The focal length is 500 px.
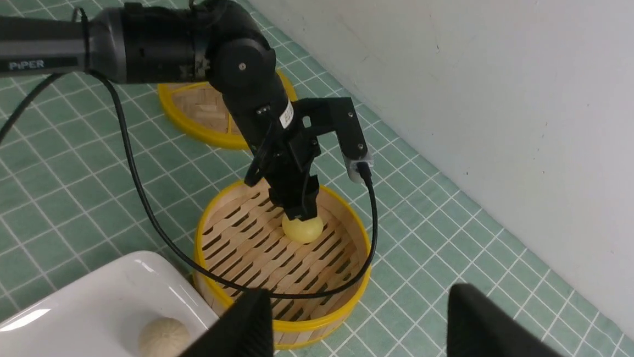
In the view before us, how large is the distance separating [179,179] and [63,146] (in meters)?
0.163

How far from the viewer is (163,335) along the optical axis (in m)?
0.538

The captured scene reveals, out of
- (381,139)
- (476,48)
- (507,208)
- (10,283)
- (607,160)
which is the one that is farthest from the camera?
(381,139)

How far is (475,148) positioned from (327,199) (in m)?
0.287

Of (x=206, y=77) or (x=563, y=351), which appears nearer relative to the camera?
(x=206, y=77)

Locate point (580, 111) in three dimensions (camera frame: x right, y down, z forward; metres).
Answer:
(0.359, -0.091, 0.670)

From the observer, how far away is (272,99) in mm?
418

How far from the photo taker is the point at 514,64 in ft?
2.331

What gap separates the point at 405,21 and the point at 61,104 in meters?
0.546

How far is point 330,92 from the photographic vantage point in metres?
0.960

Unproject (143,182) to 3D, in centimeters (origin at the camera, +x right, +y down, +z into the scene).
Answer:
(-24.4, 0.7, 71.6)

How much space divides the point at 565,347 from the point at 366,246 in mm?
347

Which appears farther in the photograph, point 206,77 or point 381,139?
point 381,139

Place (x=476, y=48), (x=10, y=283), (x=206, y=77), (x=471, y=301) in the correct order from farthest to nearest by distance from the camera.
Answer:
(x=476, y=48) > (x=10, y=283) > (x=206, y=77) > (x=471, y=301)

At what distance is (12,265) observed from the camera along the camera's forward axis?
59.5cm

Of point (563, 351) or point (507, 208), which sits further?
point (507, 208)

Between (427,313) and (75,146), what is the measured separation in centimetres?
55.1

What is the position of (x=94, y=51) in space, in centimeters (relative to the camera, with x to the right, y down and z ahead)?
(-15.7, -8.9, 36.4)

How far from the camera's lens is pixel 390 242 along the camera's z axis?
0.763 m

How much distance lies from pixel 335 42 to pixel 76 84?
0.449 meters

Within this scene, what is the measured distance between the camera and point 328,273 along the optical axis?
65.8 cm

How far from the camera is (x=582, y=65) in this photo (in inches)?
25.24

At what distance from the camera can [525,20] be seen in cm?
67.0
